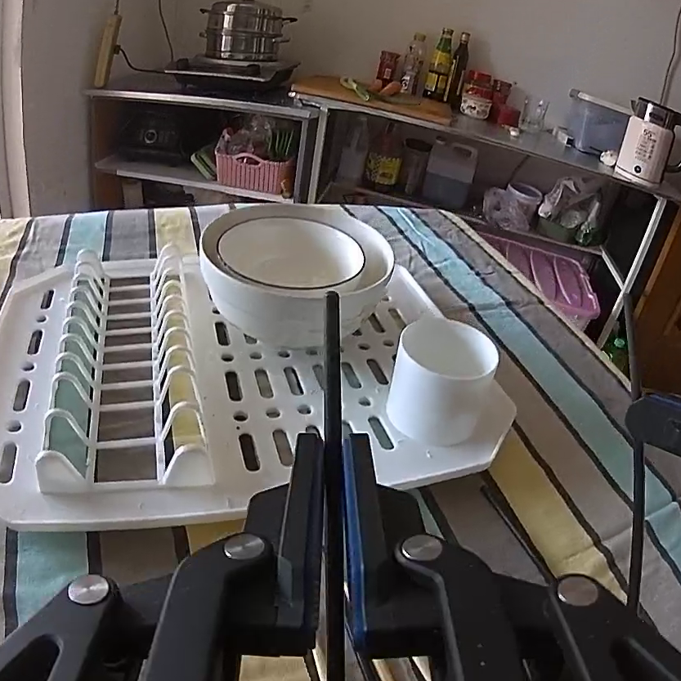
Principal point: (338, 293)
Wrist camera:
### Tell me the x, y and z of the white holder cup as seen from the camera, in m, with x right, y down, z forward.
(0.072, 0.039, 0.302)

